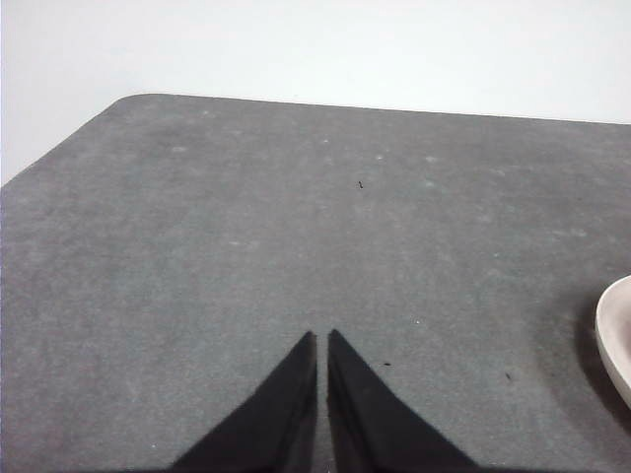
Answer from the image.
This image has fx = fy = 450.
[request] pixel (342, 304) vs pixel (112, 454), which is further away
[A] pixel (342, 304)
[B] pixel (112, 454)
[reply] A
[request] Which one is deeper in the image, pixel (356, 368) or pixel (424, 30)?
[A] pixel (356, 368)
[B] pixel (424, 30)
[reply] B
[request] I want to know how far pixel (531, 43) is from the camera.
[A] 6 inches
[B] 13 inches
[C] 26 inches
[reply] C
